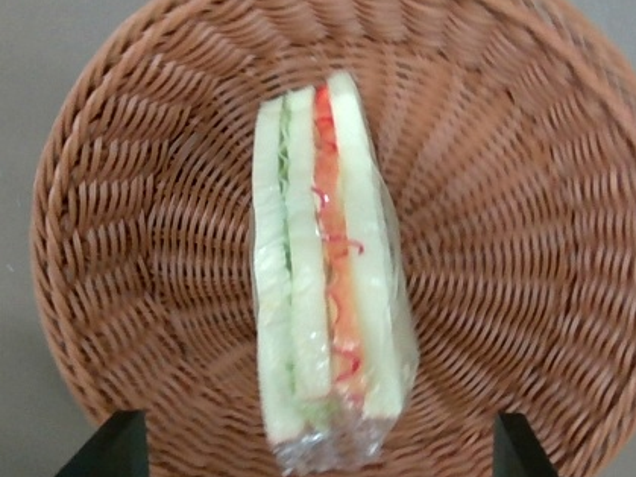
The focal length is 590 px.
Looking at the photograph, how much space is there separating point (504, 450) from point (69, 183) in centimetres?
21.6

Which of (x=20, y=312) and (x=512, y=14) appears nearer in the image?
(x=512, y=14)

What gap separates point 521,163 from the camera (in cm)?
27.7

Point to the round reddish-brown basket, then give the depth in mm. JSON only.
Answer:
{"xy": [562, 242], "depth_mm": 285}

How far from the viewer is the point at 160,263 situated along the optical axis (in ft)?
1.042

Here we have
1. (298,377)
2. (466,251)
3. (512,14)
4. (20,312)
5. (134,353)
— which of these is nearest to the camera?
(298,377)

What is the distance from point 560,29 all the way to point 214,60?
0.489 feet

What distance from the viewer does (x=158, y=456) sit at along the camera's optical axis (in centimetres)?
30.3

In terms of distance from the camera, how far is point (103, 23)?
29.7 cm

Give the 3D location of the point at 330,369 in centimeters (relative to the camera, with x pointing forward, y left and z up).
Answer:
(19.6, -0.4, -4.3)

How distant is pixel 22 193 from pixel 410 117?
0.210 metres

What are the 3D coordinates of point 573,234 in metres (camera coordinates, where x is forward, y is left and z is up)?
(0.284, -0.127, 0.002)

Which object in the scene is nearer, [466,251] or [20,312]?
[466,251]

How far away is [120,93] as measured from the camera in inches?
10.11

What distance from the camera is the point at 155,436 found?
12.07 inches

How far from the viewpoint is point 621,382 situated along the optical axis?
0.854ft

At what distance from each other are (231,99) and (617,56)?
0.173 metres

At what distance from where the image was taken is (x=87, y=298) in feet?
0.965

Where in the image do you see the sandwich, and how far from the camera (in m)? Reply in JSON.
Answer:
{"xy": [331, 269], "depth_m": 0.212}
